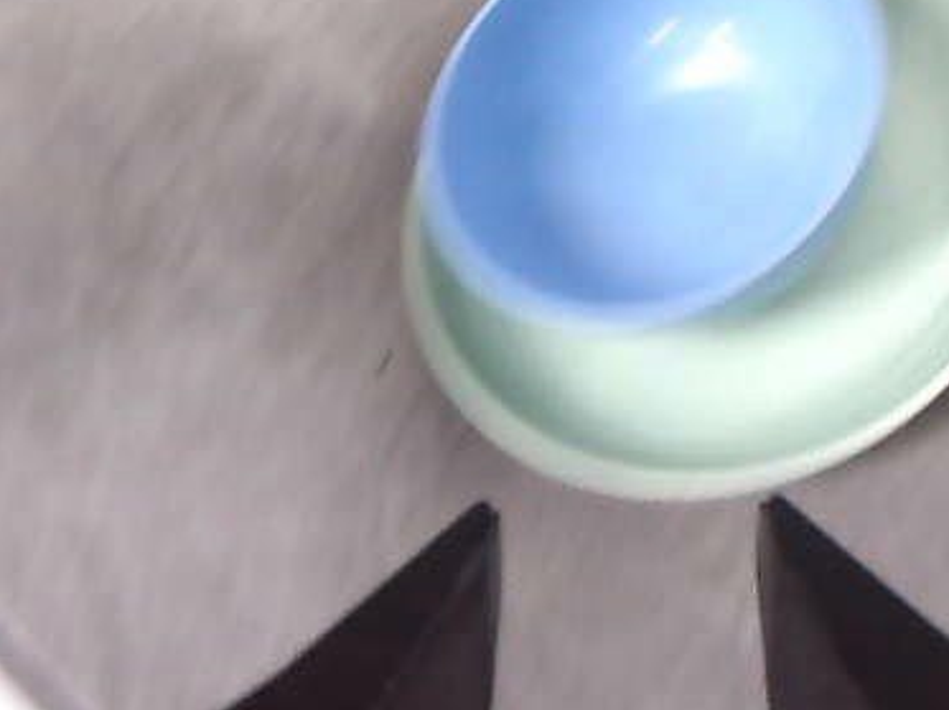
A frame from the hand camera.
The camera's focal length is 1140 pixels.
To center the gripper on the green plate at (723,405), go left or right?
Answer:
Going by the photo, right.
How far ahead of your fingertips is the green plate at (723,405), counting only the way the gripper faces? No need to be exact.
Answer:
Around 19 centimetres forward.
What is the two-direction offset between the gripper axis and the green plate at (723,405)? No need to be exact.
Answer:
Move the gripper 3 centimetres right and 9 centimetres down.
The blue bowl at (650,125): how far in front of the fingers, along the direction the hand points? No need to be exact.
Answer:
Something like 26 centimetres.
